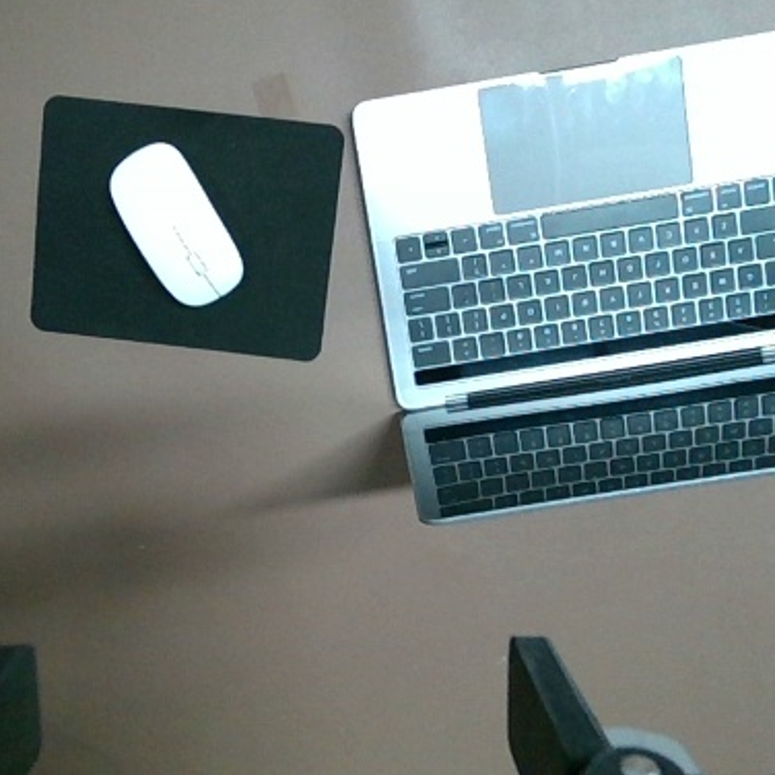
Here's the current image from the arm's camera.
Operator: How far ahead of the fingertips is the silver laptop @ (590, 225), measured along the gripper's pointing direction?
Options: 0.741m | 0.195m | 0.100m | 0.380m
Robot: 0.380m
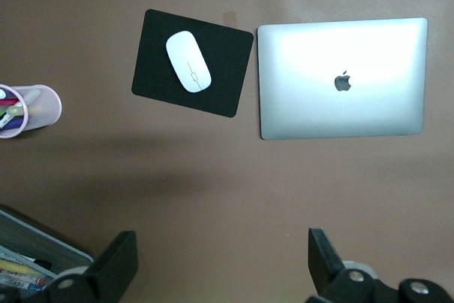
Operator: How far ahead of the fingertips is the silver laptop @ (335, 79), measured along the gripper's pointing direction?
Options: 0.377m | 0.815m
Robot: 0.377m
